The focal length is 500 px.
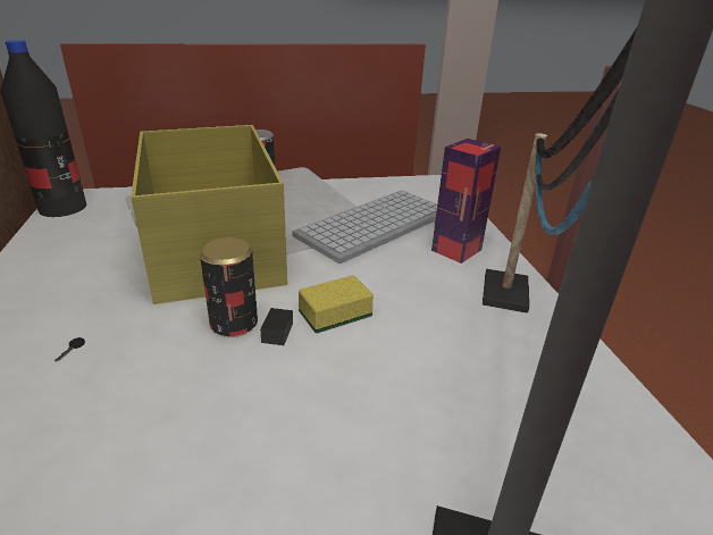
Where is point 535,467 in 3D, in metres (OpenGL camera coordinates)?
(0.121, -0.135, -0.345)

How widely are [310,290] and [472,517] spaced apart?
0.36 m

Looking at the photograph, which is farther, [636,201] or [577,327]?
[577,327]

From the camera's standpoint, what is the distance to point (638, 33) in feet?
0.71

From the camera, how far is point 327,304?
2.237ft

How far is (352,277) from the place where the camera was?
742 mm

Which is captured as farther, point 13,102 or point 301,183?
point 301,183

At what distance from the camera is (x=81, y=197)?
98.3cm

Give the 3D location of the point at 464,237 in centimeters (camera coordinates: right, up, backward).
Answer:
(18.0, 5.0, -84.0)

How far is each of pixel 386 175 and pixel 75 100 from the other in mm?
867

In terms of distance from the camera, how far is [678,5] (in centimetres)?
20.0

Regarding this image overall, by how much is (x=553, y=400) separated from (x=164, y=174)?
821 millimetres

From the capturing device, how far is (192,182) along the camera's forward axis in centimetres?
95.1

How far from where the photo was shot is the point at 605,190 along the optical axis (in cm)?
24.5

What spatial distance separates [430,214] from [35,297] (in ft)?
2.27

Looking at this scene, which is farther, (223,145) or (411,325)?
(223,145)

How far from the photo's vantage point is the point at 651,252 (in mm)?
2539
